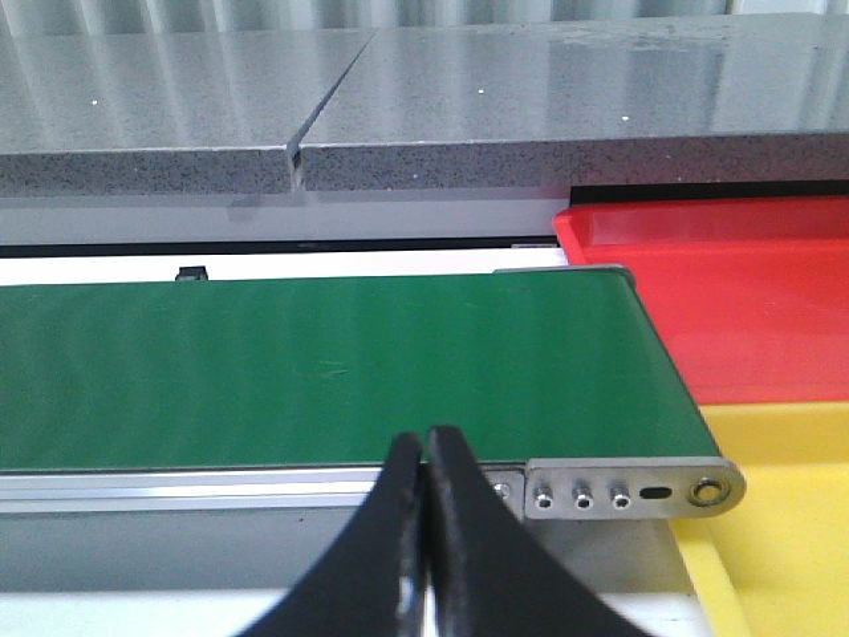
to point at the yellow tray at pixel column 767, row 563 how must the gripper move in left right and up down
Reply in plain English.

0.146 m right and 0.135 m down to line up with the yellow tray.

Approach-axis distance from fingertips to the yellow tray, please. Tell me briefly.

Looks like 0.131 m.

